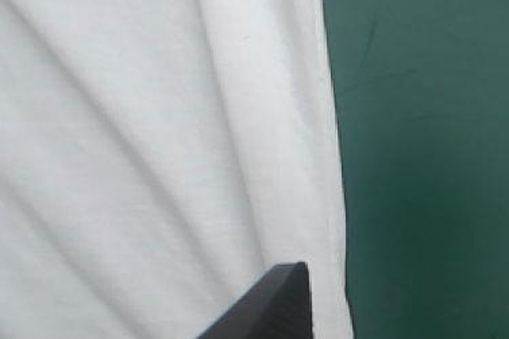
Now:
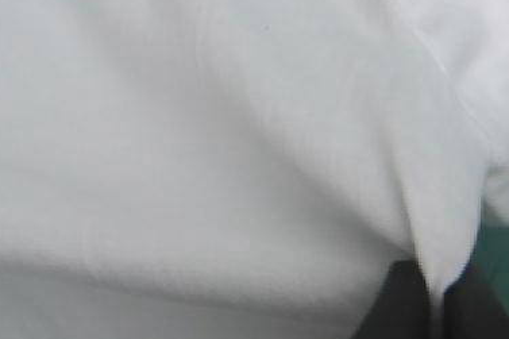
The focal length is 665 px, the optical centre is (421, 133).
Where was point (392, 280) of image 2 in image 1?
on the gripper
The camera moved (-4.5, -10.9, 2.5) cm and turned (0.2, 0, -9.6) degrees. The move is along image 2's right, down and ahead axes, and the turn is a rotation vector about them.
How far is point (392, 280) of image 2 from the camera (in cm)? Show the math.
Same point in image 1: it moves with the camera, so can't triangulate
Estimated depth ≈ 10.9 cm
